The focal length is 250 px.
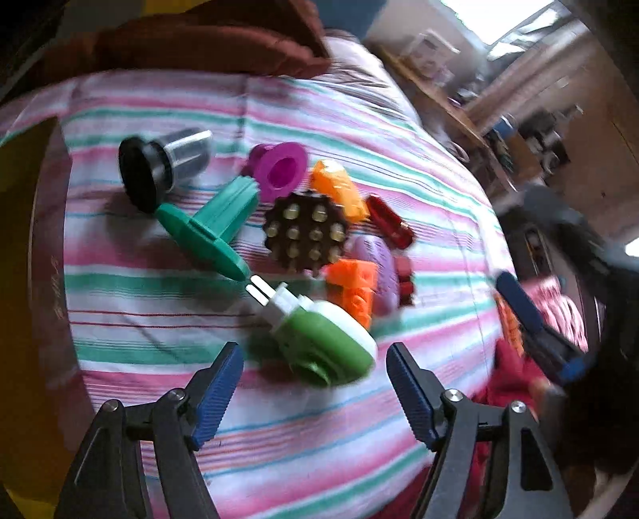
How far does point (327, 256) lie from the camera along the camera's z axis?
173 mm

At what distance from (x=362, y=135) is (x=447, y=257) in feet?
0.707

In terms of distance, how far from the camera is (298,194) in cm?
15.9

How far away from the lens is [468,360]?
26.9 centimetres

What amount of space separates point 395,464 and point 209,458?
0.164 metres

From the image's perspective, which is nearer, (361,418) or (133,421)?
(133,421)

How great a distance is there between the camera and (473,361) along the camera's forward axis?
0.273m

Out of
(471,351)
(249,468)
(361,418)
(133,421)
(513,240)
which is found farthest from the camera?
(513,240)

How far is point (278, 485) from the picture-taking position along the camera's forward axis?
129 mm

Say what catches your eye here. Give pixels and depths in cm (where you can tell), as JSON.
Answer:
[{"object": "black-capped clear cup", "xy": [159, 168]}, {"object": "magenta funnel", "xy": [279, 170], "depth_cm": 19.1}, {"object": "brown box", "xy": [36, 279]}, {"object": "red capsule", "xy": [389, 222], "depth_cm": 24.6}, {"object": "brown studded disc", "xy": [305, 236], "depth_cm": 16.4}, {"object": "striped bedspread", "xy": [319, 119], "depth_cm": 28.0}]

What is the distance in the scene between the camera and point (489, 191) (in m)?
1.483

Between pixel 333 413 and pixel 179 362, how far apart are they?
117 millimetres

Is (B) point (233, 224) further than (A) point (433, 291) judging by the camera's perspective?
No

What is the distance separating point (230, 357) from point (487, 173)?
2.090 m

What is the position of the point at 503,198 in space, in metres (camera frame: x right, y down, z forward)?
(1.540, -0.657, 1.492)

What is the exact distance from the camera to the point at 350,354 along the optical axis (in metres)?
0.135

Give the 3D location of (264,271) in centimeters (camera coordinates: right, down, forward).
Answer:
(-3.7, -0.6, 18.3)

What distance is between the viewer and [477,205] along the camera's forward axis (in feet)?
1.495
